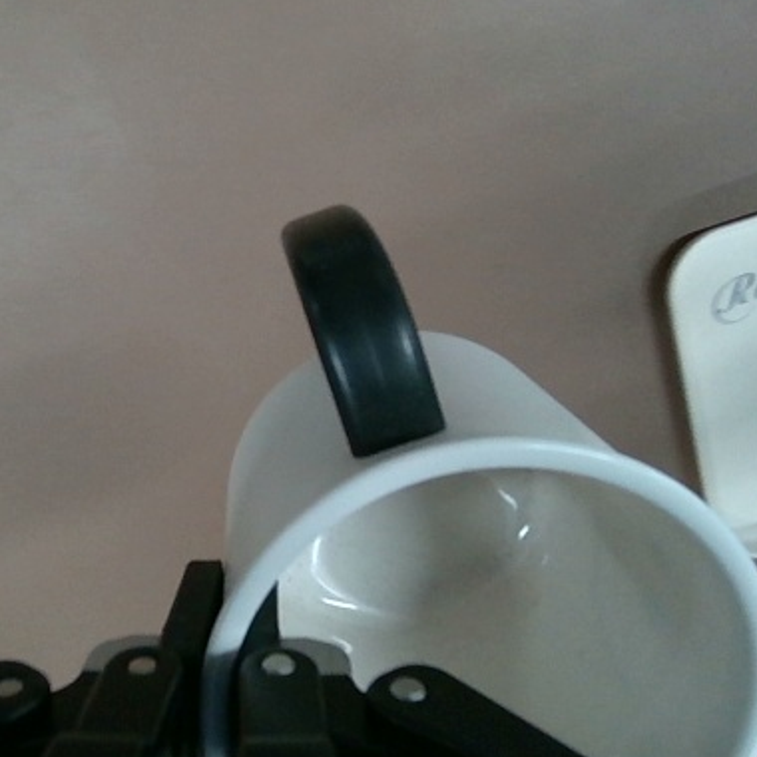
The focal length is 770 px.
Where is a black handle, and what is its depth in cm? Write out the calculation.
Pixel: (343, 273)
Endpoints: (323, 209), (401, 443)
Apparent size = √((401 − 323)² + (443 − 209)²) = 247 px
Physical size ≈ 3.9 cm
Depth = focal length × physical size / apparent size = 770 × 3.9 / 247 = 12.2 cm
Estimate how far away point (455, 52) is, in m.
0.416
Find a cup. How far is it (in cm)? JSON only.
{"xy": [499, 550], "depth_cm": 20.4}
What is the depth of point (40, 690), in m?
0.111
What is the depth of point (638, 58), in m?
0.419
